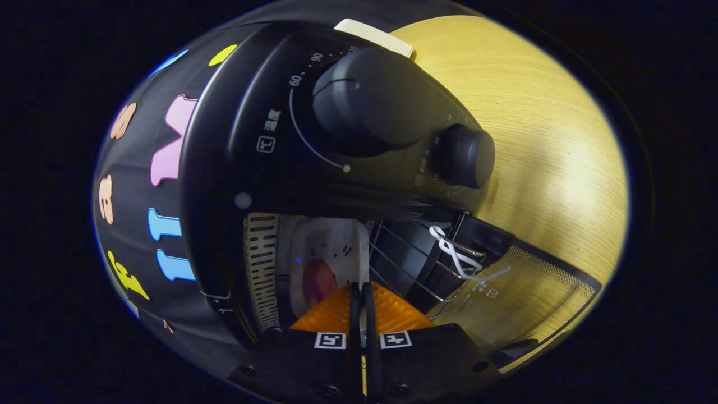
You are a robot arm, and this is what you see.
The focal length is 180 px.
> I'd like to know the distance between the spot at (438, 328) and the spot at (485, 122). (Unit: inches)
Approximately 8.3 inches.
> In terms of depth, which comes first from the camera: the spot at (446, 99) or the spot at (485, 122)?
That would be the spot at (446, 99).
> The spot at (469, 214) vs the spot at (438, 328): how much deeper into the scene is the first? (Unit: inches)
It's 2.7 inches deeper.
> Along the viewing direction, how far away is the spot at (322, 336)? (Unit: inches)
The depth is 2.4 inches.
> Checking: how far is the spot at (497, 249) from my camera right now? (Unit: inches)
Around 4.2 inches.
